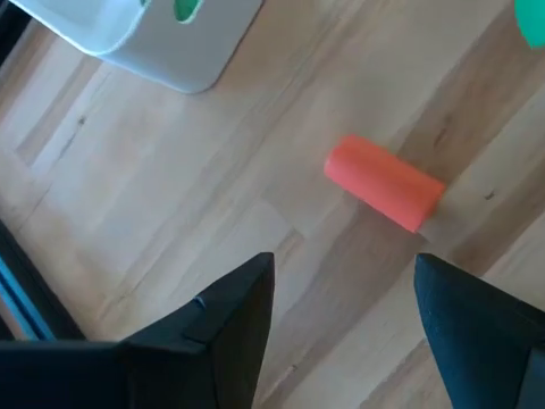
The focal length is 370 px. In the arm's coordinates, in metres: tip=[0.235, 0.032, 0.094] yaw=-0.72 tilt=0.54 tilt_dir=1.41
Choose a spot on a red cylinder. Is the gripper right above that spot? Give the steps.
Red cylinder: at (384, 183)
Going straight down, the gripper lands at: (393, 259)
Offset right in the picture: about -0.001 m
Offset up in the picture: about 0.040 m
Picture right, in the arm's axes = (cos(yaw), sin(yaw)) = (cos(-0.72), sin(-0.72)) = (0.752, -0.659)
Picture up, in the arm's axes = (-sin(yaw), cos(yaw)) = (0.659, 0.752)
Move = offset right * picture right + offset up * picture up = -0.001 * (0.752, -0.659) + 0.040 * (0.659, 0.752) = (0.026, 0.031) m
Goal = tip + move = (0.235, 0.032) + (0.026, 0.031) = (0.261, 0.063) m
Length of the move = sqrt(0.026^2 + 0.031^2) = 0.040 m
Lined up (within 0.02 m)? 0.040 >= 0.02, so no
